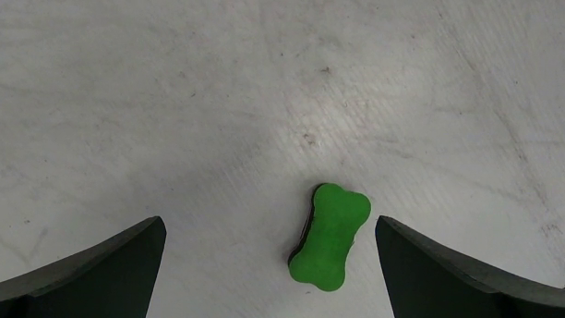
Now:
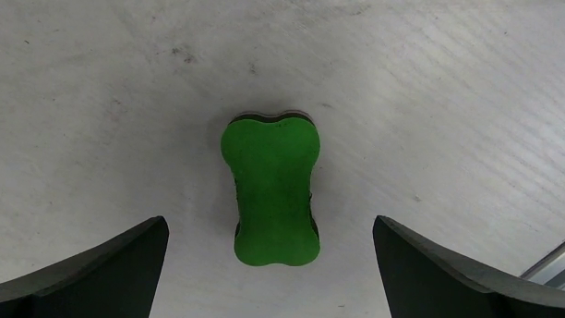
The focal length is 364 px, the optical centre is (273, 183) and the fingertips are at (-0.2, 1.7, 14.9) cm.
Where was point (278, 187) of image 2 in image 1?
[336, 231]
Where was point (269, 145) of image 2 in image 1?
[342, 203]
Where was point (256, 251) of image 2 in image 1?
[303, 270]
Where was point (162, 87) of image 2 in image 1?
[287, 150]
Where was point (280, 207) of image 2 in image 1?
[332, 244]
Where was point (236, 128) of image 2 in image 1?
[329, 186]
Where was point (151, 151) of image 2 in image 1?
[260, 183]
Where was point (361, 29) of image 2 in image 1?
[404, 165]
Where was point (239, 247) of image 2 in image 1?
[294, 263]
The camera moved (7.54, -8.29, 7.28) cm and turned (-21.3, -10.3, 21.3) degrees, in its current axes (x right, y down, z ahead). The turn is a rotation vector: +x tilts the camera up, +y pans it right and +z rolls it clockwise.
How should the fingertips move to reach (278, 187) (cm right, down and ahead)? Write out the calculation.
Same point in image 1: (336, 231)
Lens distortion: small
Without the rotation = (336, 231) rotated by (21.3, 10.3, -21.3) degrees = (397, 53)
Parallax in y = 53 − 187 = -134 px
Pixels from centre = 53 − 183 = -130 px
Depth = (focal length × move down − pixels from centre × move ahead) ÷ parallax = (364 × (-8.29) − (-130) × 7.28) ÷ (-134) = (-3017.56 − (-946.4)) ÷ (-134) = -2071.16 ÷ (-134) = 15.5 cm
Right of the camera = (x − centre x) × depth ÷ focal length = (278 − 273) × 15.5 ÷ 364 = 0.2 cm
Down from the camera = (y − centre y) × depth ÷ focal length = (187 − 183) × 15.5 ÷ 364 = 0.2 cm
Offset = (right, down, depth) − fingertips = (0.2, 0.2, 15.5) − (-0.2, 1.7, 14.9) = (0.4, -1.5, 0.6) cm
Between the fingers? maybe
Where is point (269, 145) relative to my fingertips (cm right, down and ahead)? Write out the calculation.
Same point in image 1: (342, 203)
Lens distortion: small
Without the rotation = (342, 203) rotated by (21.3, 10.3, -21.3) degrees = (395, 20)
Parallax in x = 395 − 269 = 126 px
Pixels from centre = 395 − 273 = 122 px
Depth = (focal length × move right − pixels from centre × move ahead) ÷ parallax = (364 × 7.54 − 122 × 7.28) ÷ 126 = (2744.56 − 888.16) ÷ 126 = 1856.4 ÷ 126 = 14.7 cm
Right of the camera = (x − centre x) × depth ÷ focal length = (269 − 273) × 14.7 ÷ 364 = -0.2 cm
Down from the camera = (y − centre y) × depth ÷ focal length = (145 − 183) × 14.7 ÷ 364 = -1.5 cm
Offset = (right, down, depth) − fingertips = (-0.2, -1.5, 14.7) − (-0.2, 1.7, 14.9) = (0.0, -3.2, -0.2) cm
Between the fingers? no
